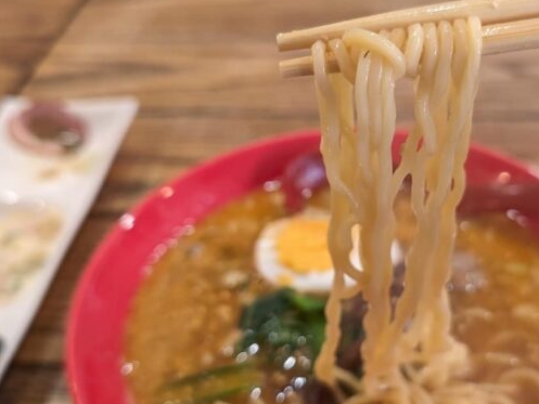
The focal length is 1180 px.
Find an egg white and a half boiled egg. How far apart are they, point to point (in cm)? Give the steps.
Egg white: at (307, 277), depth ≈ 43.2 cm
Half boiled egg: at (304, 252), depth ≈ 43.7 cm
Offset in the image plane ≈ 0.9 cm
Depth offset = 43.7 − 43.2 = 0.5 cm
Total distance = √(offset in the image plane² + depth offset²) = √(0.9² + 0.5²) = 1.0 cm
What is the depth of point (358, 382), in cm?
39.1
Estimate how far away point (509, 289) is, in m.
0.430
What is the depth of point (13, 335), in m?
0.406
